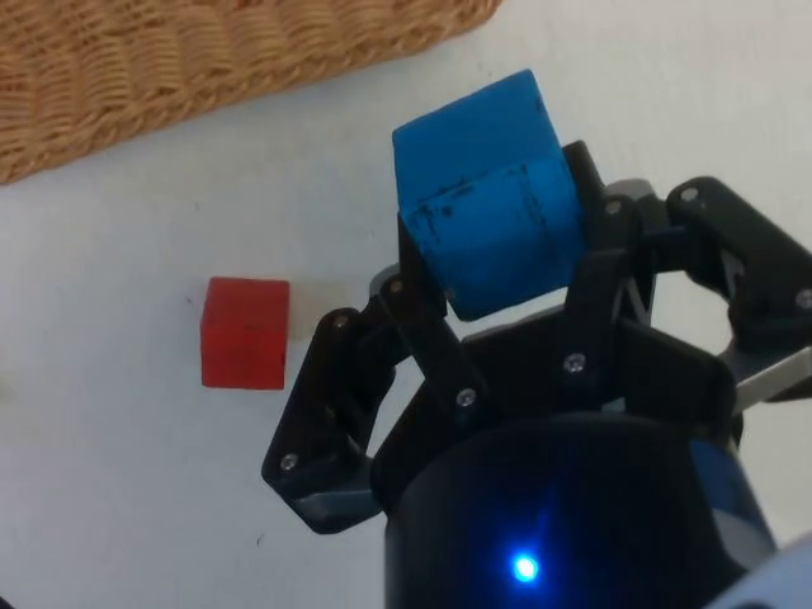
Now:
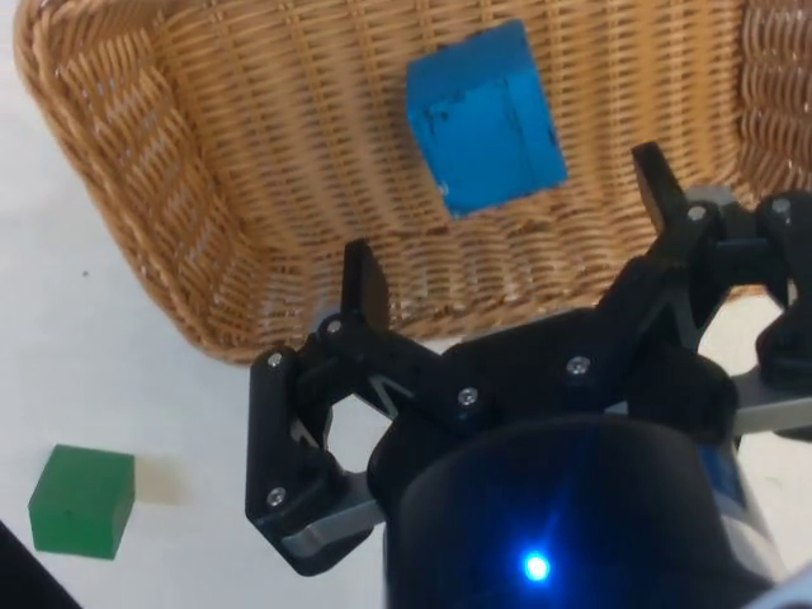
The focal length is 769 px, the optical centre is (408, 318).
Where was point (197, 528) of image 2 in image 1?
[26, 428]
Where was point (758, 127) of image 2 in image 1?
out of view
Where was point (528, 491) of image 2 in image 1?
on the gripper
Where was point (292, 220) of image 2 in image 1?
[6, 31]
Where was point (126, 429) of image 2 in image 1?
out of view
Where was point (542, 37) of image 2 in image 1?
out of view
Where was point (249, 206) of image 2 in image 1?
out of view
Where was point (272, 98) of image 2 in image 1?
out of view
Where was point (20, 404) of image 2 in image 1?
out of view
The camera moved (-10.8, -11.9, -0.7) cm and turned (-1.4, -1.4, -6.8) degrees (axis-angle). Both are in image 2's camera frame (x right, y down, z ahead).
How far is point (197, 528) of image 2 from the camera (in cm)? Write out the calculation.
In image 1: (26, 428)
Lens distortion: small
With the camera's turn undone = (26, 428) rotated by (1.4, 1.4, 6.8) degrees = (41, 364)
Disparity in y = 364 - 528 = -164 px
Pixels from centre = 364 - 318 = 46 px
Depth = (focal length · move down - pixels from centre · move ahead) / disparity = (769 · (-11.9) - 46 · (-0.7)) / (-164) = (-9151.1 - (-32.2)) / (-164) = -9118.9 / (-164) = 55.6 cm
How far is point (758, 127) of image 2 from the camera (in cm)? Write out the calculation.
In image 1: out of view, so can't triangulate
Depth by eye ≈ 33.9 cm
